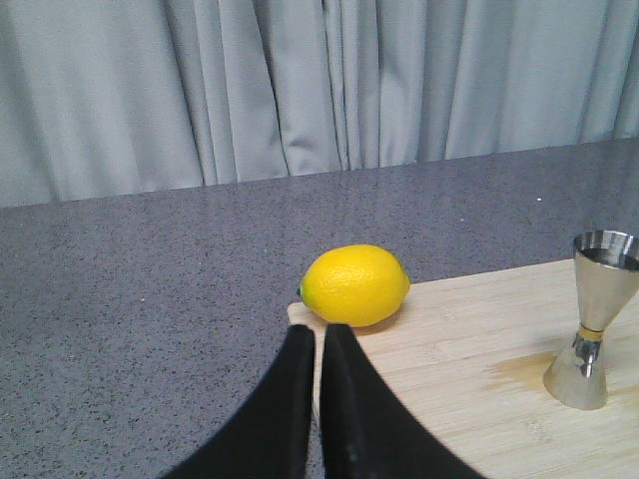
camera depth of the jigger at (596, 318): 314 millimetres.
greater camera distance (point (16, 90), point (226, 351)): Point (16, 90).
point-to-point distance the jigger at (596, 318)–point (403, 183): 417 millimetres.
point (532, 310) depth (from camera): 431 millimetres.
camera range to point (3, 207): 653 millimetres.
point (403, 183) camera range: 711 millimetres.
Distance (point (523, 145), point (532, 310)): 475 millimetres.
